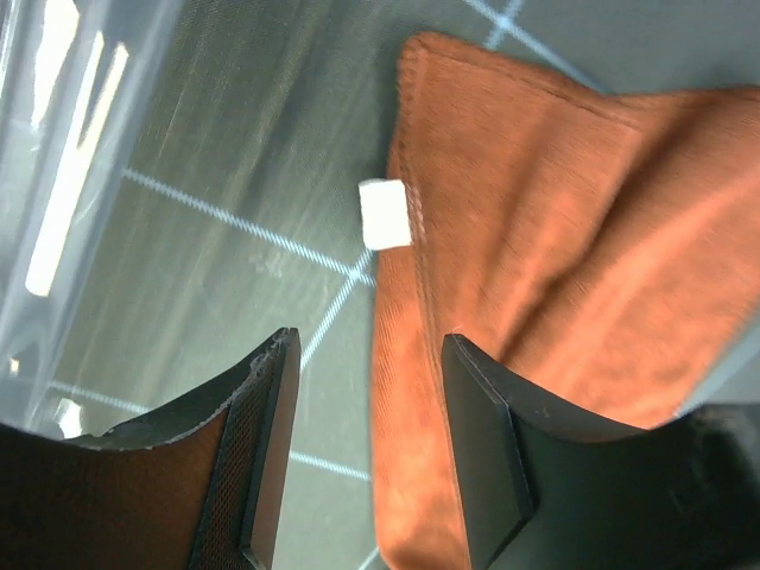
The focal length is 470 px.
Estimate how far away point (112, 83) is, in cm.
15.6
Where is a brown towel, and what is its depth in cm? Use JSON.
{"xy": [587, 222], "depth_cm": 18.4}
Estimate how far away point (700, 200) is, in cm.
18.0
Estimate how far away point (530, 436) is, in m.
0.07
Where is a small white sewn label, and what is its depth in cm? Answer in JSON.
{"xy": [386, 230], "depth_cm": 17.8}
